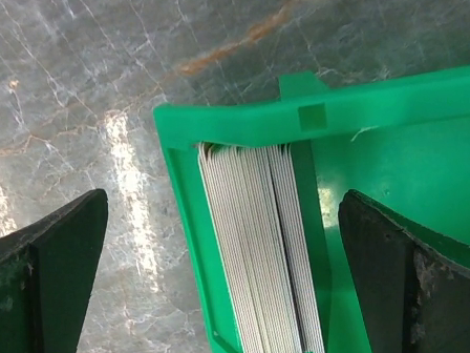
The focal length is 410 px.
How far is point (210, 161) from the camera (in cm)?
13.5
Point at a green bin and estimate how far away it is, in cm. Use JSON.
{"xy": [397, 106], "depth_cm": 10.4}
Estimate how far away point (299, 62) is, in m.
0.179
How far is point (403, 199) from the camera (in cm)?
19.0
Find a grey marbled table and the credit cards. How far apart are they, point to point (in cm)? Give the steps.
Grey marbled table: pixel (50, 22), depth ≈ 18.4 cm
Credit cards: pixel (260, 254), depth ≈ 14.3 cm
Offset across the image ≈ 13.1 cm
Depth offset = 18.4 − 14.3 = 4.1 cm
Distance = √(offset across the image² + depth offset²) = √(13.1² + 4.1²) = 13.7 cm
